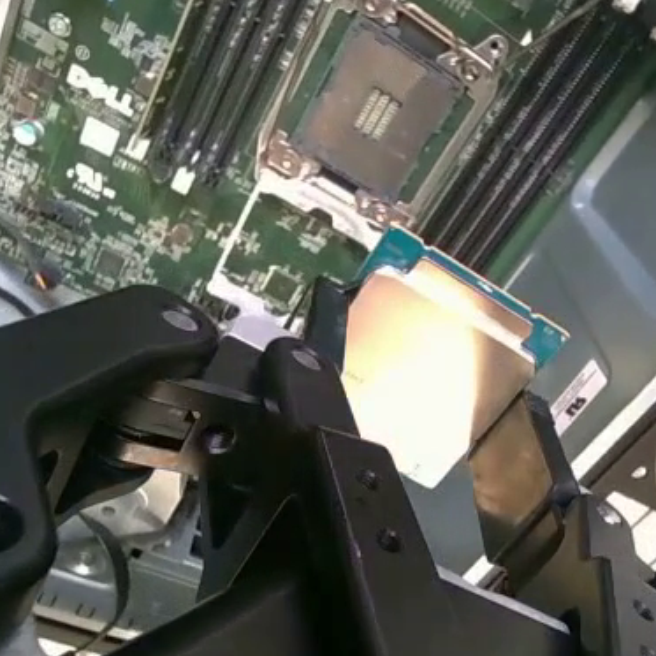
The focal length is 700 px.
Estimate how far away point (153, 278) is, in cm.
33.2
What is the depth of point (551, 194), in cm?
31.5
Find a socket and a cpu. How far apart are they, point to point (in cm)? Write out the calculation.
Socket: pixel (368, 104), depth: about 28.8 cm
Cpu: pixel (431, 371), depth: about 15.0 cm
Difference in the image plane: about 11.8 cm
Depth difference = 28.8 - 15.0 = 13.8 cm
Distance = sqrt(difference in the image plane^2 + depth difference^2) = sqrt(11.8^2 + 13.8^2) = 18.2 cm
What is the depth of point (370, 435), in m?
0.156
